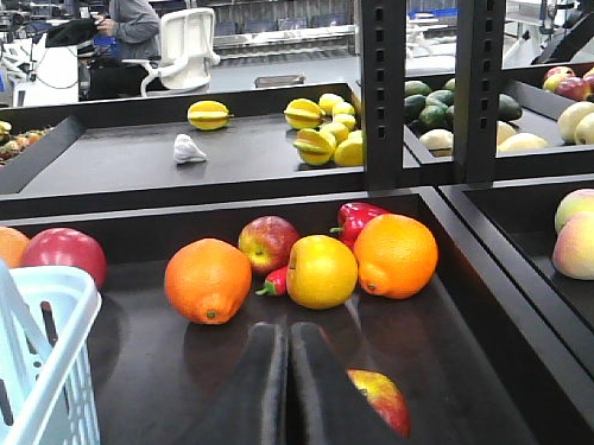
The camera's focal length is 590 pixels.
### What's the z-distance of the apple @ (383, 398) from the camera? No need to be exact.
43 centimetres

